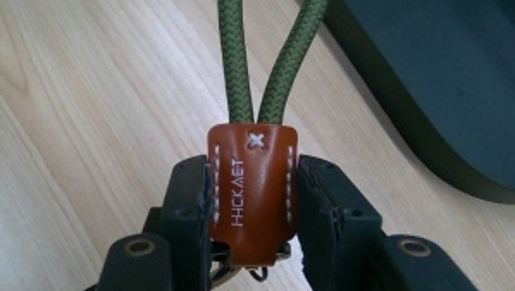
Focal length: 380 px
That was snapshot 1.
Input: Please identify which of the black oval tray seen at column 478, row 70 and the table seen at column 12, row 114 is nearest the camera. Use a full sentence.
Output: When the black oval tray seen at column 478, row 70 and the table seen at column 12, row 114 are compared by distance to the camera, the closer is the table.
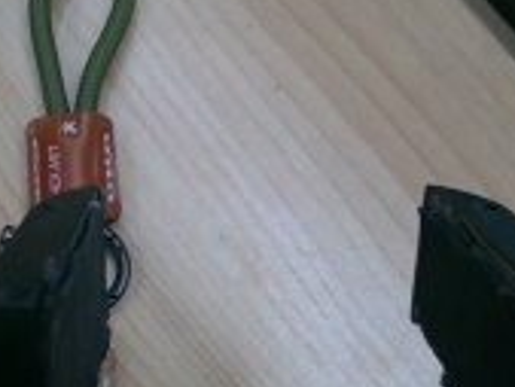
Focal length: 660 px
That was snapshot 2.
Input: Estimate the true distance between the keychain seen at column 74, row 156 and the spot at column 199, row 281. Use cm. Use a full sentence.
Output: The distance from the keychain seen at column 74, row 156 to the spot at column 199, row 281 is 5.1cm.
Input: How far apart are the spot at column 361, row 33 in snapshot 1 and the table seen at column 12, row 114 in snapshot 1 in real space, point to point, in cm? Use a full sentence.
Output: Measured in 3D, the distance from the spot at column 361, row 33 in snapshot 1 to the table seen at column 12, row 114 in snapshot 1 is 20.9cm.
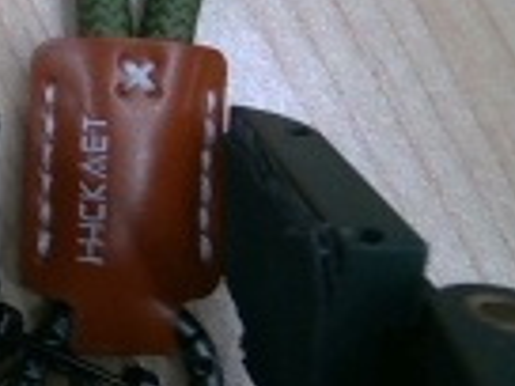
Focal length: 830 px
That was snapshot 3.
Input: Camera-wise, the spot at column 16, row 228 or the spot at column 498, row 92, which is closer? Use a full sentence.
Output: Of the spot at column 16, row 228 and the spot at column 498, row 92, nearest the camera position is the spot at column 16, row 228.
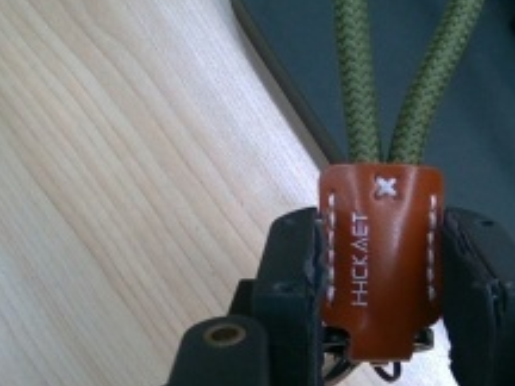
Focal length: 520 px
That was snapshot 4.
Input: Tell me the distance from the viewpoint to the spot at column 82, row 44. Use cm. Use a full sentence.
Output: The z-distance from the camera to the spot at column 82, row 44 is 29.1cm.
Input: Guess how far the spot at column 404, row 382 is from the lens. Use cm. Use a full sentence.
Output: The distance from the camera to the spot at column 404, row 382 is 24.9cm.
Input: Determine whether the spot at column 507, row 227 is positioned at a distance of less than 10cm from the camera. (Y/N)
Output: N
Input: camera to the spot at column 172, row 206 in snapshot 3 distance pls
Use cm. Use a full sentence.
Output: In camera coordinates, the spot at column 172, row 206 in snapshot 3 has a depth of 10.2cm.
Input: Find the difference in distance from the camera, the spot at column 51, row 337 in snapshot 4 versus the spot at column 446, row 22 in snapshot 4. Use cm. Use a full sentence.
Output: The additional distance from the camera to the spot at column 51, row 337 in snapshot 4, beyond the spot at column 446, row 22 in snapshot 4, is 16.5cm.
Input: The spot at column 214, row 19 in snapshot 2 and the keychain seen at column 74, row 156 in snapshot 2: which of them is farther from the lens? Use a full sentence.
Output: For the spot at column 214, row 19 in snapshot 2 versus the keychain seen at column 74, row 156 in snapshot 2, the deeper object is the spot at column 214, row 19 in snapshot 2.
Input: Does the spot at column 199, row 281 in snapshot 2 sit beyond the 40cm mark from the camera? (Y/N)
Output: N
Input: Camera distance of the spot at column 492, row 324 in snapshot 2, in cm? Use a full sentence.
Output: The camera is separated from the spot at column 492, row 324 in snapshot 2 by 8.1cm.
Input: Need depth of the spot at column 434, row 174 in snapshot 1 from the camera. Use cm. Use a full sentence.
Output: The depth at the spot at column 434, row 174 in snapshot 1 is 23.7cm.
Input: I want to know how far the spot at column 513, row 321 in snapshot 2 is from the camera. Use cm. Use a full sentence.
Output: From the look of it, the spot at column 513, row 321 in snapshot 2 is 7.7cm from the camera.
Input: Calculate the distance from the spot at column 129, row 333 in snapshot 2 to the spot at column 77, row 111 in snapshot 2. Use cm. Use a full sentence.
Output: A straight line from the spot at column 129, row 333 in snapshot 2 to the spot at column 77, row 111 in snapshot 2 would be 6.7cm long.
